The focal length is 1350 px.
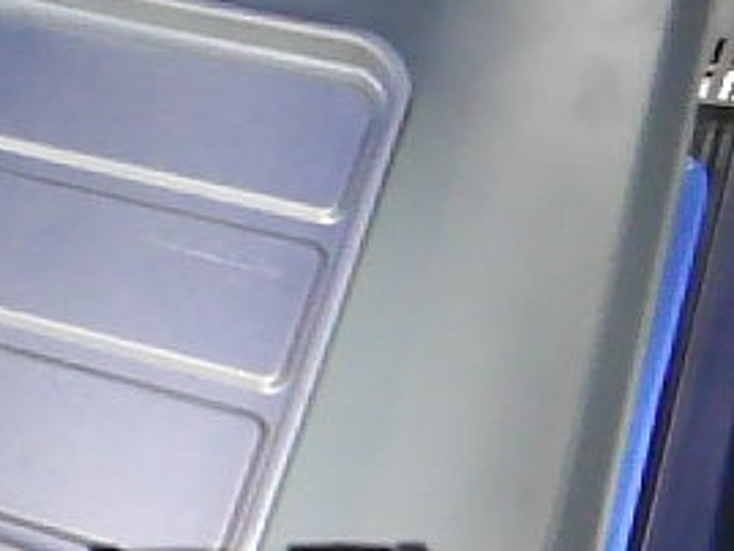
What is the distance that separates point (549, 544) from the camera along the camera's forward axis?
0.809 ft

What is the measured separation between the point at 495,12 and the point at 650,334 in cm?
9.2

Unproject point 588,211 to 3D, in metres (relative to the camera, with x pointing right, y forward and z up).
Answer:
(0.045, 0.284, 0.013)

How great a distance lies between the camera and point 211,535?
258 mm

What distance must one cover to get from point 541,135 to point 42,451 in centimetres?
12.5

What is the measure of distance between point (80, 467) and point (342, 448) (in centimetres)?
5.2

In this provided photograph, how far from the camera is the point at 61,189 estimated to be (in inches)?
11.70

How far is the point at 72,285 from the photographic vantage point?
0.284 m

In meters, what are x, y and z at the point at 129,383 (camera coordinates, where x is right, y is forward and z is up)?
(-0.048, 0.272, -0.022)

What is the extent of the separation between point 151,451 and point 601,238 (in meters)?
0.101

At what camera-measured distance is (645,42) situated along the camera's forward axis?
0.303 metres

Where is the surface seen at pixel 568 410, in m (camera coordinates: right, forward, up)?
(0.038, 0.262, -0.026)

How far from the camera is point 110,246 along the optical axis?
289 mm

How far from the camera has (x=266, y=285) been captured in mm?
281

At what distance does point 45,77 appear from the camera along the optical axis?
315 mm

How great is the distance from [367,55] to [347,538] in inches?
4.37

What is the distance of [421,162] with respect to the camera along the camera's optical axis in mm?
295
